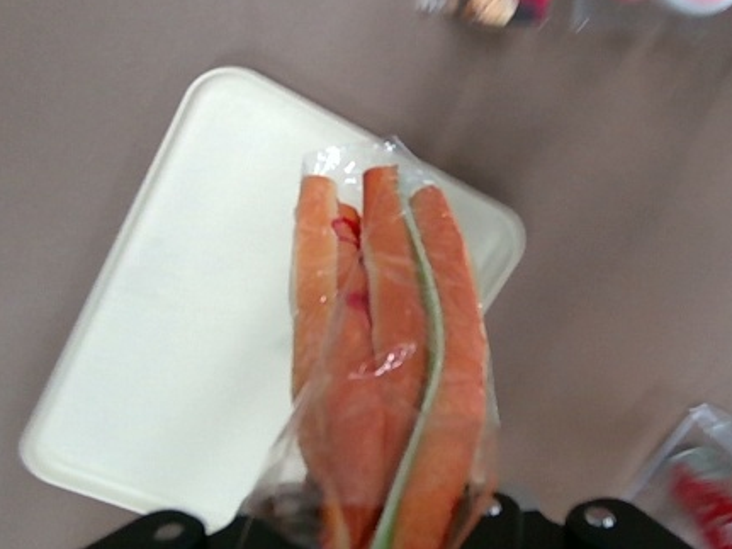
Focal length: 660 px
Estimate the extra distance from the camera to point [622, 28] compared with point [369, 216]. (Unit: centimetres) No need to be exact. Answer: 26 centimetres
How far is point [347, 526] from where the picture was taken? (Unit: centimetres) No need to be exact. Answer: 12 centimetres
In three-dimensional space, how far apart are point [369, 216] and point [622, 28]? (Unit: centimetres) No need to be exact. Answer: 35 centimetres
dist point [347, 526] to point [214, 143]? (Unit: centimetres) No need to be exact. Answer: 39 centimetres
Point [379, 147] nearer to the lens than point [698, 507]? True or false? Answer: true
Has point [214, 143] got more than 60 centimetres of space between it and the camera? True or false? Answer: false
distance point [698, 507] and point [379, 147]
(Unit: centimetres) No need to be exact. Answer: 44 centimetres
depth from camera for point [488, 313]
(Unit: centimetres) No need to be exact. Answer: 53 centimetres
